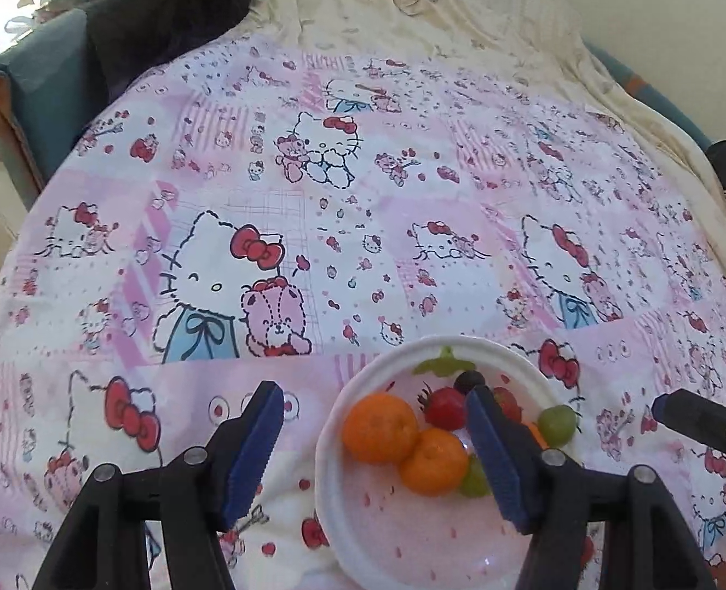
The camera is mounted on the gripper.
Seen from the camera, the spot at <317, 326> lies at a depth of 223 millimetres.
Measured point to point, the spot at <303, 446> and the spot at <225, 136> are 303 millimetres apart.
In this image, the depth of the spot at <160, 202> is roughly 240 millimetres.
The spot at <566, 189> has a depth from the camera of 390 millimetres.
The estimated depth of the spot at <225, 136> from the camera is 304 millimetres.
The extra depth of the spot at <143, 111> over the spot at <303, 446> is 62 millimetres.
